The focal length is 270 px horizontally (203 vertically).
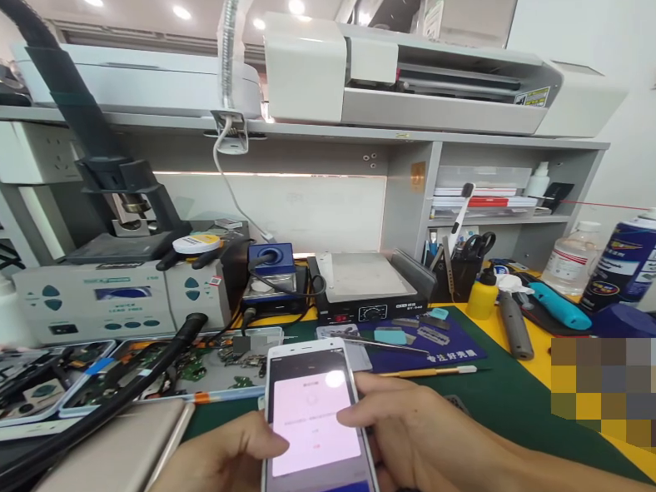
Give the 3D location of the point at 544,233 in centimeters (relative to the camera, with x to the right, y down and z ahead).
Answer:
(46.6, -3.4, 52.2)

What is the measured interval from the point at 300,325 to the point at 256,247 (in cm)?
17.0

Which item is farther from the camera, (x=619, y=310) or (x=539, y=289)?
(x=539, y=289)

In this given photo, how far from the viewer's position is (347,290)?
388 mm

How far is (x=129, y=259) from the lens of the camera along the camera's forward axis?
12.98 inches

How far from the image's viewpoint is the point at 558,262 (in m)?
0.444

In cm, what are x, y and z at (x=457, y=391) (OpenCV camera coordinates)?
(14.0, 20.5, 29.0)

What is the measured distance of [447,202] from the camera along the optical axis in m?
0.400

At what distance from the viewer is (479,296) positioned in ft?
1.248

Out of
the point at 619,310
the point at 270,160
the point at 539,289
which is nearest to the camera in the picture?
the point at 619,310

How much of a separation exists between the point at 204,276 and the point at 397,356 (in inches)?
10.14

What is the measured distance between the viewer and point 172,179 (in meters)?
0.512

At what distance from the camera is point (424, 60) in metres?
0.412

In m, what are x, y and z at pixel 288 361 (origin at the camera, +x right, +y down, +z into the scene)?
(-0.032, 0.130, 0.246)

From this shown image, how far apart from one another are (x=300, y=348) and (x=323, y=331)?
0.117 metres

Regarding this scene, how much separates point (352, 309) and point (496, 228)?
17.34 inches

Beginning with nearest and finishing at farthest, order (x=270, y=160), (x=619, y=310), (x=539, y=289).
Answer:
1. (x=619, y=310)
2. (x=539, y=289)
3. (x=270, y=160)

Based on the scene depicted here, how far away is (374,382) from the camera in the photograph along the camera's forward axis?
224 mm

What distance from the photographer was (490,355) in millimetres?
322

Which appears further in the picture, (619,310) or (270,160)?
(270,160)

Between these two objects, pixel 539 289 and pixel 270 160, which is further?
pixel 270 160

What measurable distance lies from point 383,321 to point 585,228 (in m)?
0.403

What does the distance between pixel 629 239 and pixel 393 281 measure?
33.7cm
